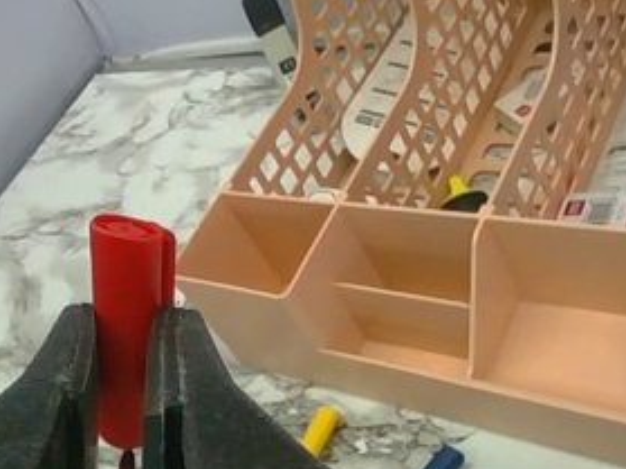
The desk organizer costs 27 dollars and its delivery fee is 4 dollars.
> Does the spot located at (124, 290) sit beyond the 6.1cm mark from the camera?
yes
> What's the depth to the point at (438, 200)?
54.9cm
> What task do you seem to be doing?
You seem to be picking up small items from the table to put away in the organizer.
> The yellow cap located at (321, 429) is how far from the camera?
47.5cm
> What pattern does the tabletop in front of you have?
Grey and white marbling
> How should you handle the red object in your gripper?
Grip it gently but firmly, keeping it upright
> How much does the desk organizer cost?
27 dollars
